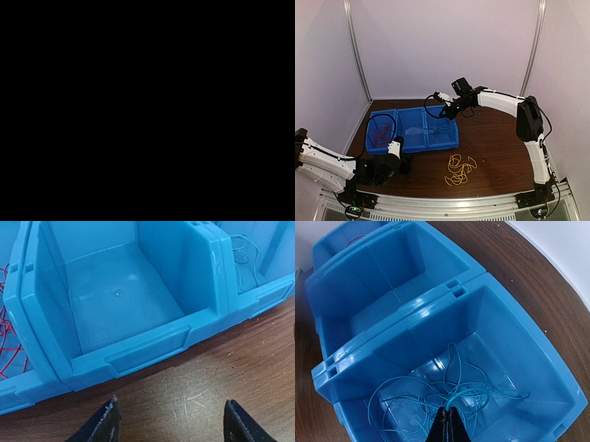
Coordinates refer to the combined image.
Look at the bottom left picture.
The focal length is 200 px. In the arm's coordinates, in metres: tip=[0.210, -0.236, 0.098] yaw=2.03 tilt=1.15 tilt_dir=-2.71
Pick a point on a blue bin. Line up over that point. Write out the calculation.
Blue bin: at (212, 235)
Going straight down, the gripper lands at: (163, 429)
Offset right in the image ≈ 0.030 m
Offset up in the image ≈ 0.126 m
Image right, in the arm's axes = (cos(yaw), sin(yaw)) = (cos(2.03), sin(2.03)) = (-0.443, 0.896)
Image up, in the arm's axes = (-sin(yaw), cos(yaw)) = (-0.896, -0.443)
Move = offset right × image right + offset up × image up = 0.030 × (-0.443, 0.896) + 0.126 × (-0.896, -0.443) = (-0.126, -0.029) m
Goal = tip + move = (0.210, -0.236) + (-0.126, -0.029) = (0.084, -0.265) m
Distance to move = √((-0.126)² + (-0.029)²) = 0.129 m
Already lined up (within 0.02 m)? 0.129 ≥ 0.02, so no
